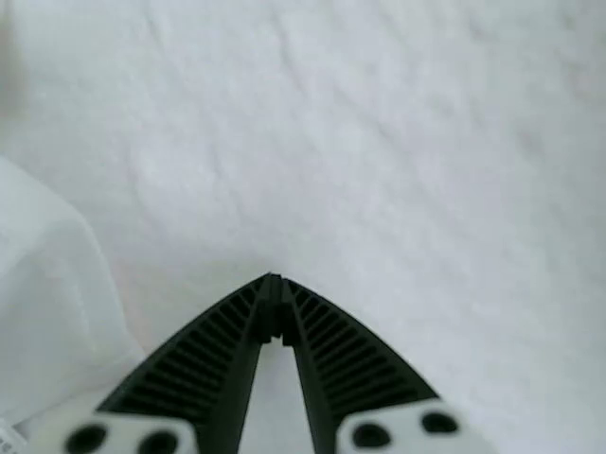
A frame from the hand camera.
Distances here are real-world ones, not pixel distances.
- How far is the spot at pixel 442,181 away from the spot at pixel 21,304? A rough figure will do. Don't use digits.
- fourteen centimetres
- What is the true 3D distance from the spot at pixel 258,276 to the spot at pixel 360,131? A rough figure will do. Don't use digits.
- five centimetres
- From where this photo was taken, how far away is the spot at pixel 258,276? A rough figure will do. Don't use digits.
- thirteen centimetres
